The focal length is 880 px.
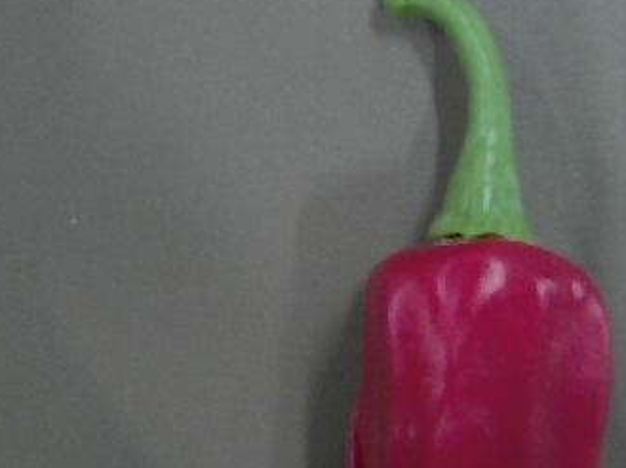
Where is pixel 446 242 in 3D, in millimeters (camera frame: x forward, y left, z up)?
(147, -22, -1)

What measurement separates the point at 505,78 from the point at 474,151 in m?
0.01

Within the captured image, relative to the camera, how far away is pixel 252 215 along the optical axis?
16.4cm

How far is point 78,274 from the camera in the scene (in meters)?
0.17

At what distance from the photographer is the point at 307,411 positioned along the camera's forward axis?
16.6 centimetres

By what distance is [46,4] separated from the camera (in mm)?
162

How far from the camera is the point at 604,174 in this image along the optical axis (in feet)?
0.53

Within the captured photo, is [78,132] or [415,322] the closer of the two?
[415,322]

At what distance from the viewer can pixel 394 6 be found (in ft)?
0.51

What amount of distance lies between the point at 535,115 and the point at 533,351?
1.90 inches

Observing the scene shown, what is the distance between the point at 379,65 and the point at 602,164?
4.6 centimetres

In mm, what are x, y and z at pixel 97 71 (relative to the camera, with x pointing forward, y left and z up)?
(163, 39, 30)

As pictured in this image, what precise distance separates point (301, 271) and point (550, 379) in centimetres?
5.1

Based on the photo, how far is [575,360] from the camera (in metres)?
0.14

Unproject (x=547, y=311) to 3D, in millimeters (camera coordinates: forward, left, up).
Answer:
(135, -36, -12)

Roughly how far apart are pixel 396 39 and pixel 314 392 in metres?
0.07

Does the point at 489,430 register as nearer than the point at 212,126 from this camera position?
Yes

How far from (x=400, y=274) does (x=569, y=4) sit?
0.208 feet

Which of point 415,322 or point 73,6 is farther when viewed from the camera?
point 73,6

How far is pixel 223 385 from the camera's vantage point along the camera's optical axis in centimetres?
16.6

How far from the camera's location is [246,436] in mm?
167
